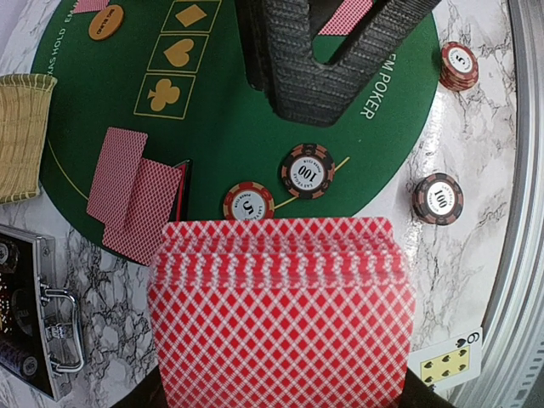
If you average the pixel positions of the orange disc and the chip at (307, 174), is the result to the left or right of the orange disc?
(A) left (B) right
B
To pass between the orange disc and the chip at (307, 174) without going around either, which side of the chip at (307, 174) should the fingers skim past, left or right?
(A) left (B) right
A
